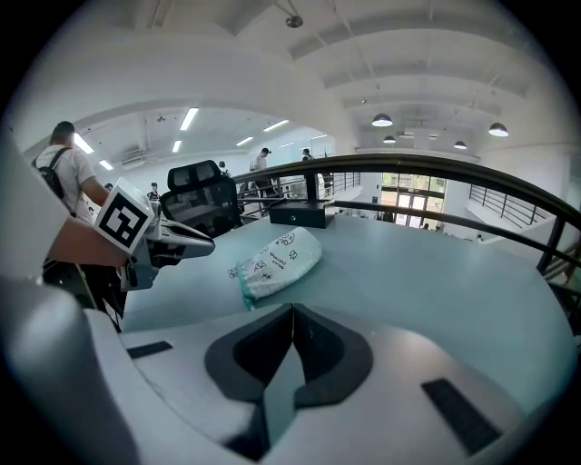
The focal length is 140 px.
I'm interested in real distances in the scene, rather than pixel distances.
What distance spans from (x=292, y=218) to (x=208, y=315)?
16.35 inches

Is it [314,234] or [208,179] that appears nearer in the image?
[314,234]

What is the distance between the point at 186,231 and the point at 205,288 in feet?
0.432

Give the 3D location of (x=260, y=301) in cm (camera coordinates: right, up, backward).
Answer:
(-5.7, -12.0, -22.9)

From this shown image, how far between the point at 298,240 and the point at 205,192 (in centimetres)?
85.0

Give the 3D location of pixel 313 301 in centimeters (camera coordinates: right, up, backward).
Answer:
(3.6, -11.5, -21.9)

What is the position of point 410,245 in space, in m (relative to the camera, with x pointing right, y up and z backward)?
(0.338, -0.032, -0.321)

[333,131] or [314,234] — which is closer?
[314,234]

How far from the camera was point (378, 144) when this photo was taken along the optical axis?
469.9 cm

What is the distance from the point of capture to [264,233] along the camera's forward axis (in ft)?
1.645

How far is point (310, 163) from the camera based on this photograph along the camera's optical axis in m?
0.679

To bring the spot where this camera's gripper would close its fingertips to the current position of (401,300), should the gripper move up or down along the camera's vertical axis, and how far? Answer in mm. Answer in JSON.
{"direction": "down", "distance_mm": 60}

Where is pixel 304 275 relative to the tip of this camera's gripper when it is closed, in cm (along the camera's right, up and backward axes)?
(3.2, -3.4, -17.5)

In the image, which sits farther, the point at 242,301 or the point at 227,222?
the point at 227,222

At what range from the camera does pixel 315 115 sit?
3.003m

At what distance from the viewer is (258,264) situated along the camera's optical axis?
0.891 feet

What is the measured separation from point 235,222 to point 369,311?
971 millimetres

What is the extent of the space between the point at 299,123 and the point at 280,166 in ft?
9.564

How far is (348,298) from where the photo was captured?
0.215m

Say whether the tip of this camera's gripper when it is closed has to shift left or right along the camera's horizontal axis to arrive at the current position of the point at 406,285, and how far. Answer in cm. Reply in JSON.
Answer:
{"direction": "right", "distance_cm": 22.4}

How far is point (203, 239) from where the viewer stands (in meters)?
0.238

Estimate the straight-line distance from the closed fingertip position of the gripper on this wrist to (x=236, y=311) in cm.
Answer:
16.1

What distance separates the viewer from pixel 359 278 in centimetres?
25.2

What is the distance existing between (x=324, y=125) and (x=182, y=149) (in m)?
4.704

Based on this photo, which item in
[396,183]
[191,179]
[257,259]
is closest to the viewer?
[257,259]

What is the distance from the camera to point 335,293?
0.228m

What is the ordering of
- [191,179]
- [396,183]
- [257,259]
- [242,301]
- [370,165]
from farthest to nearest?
1. [396,183]
2. [191,179]
3. [370,165]
4. [257,259]
5. [242,301]
